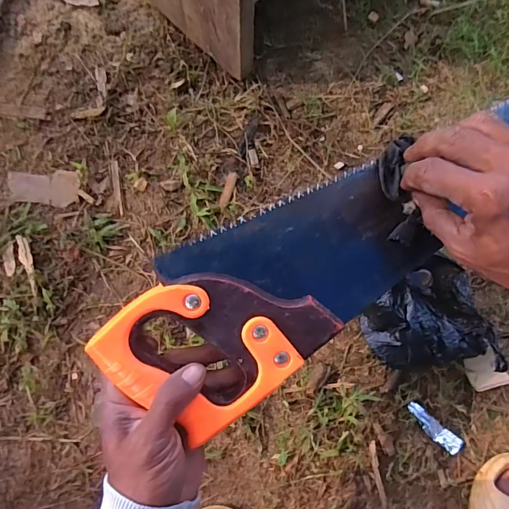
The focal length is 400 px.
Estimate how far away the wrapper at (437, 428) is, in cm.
53.1
